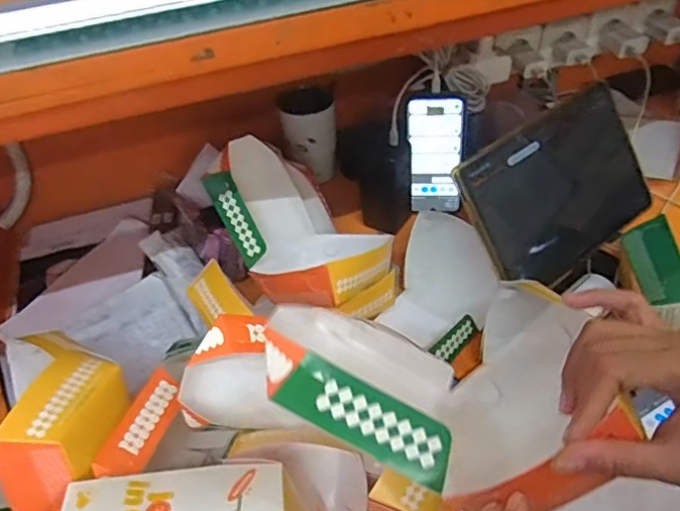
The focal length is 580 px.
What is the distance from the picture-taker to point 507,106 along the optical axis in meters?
0.90

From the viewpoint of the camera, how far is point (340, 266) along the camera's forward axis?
0.57 metres

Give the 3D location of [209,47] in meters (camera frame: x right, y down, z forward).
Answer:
(-0.080, -0.127, 0.354)

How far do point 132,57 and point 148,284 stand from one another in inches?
17.05

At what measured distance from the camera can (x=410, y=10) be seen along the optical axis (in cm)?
38.1

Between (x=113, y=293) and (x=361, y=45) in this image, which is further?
(x=113, y=293)

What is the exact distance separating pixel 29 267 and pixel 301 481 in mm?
536

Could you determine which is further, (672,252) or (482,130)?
(482,130)

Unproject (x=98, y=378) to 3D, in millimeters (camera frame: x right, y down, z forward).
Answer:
(-196, 99, 468)

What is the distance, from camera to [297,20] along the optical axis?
0.36m

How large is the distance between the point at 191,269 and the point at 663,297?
0.53m

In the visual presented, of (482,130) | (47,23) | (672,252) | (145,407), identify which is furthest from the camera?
(482,130)

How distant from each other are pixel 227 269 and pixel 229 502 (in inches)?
14.52

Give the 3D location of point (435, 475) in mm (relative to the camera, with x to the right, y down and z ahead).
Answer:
(52, 119, 314)

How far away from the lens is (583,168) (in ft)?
2.37

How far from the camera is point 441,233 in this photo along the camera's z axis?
69.2 centimetres

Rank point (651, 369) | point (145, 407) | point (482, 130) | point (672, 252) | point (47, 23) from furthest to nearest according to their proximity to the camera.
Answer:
point (482, 130) > point (672, 252) > point (145, 407) > point (47, 23) > point (651, 369)

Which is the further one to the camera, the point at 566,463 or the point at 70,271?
the point at 70,271

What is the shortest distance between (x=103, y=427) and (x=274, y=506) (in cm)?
15.7

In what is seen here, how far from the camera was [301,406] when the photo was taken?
12.51 inches

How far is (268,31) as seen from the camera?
36.0cm

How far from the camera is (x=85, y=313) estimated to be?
71.3 centimetres

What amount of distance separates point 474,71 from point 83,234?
0.60 m
